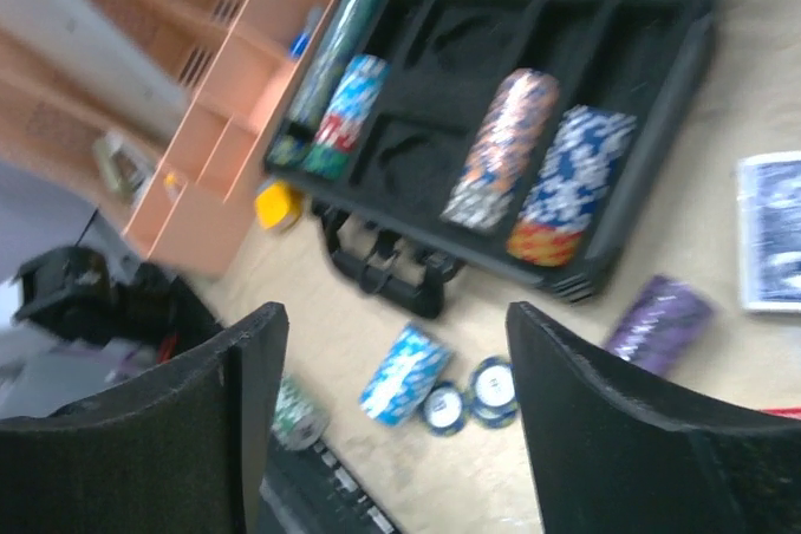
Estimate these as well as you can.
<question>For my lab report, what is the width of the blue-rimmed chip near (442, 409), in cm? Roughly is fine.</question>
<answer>about 4 cm</answer>
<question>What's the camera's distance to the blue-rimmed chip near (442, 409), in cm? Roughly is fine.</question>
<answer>about 37 cm</answer>
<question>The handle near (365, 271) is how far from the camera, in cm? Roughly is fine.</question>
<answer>about 42 cm</answer>
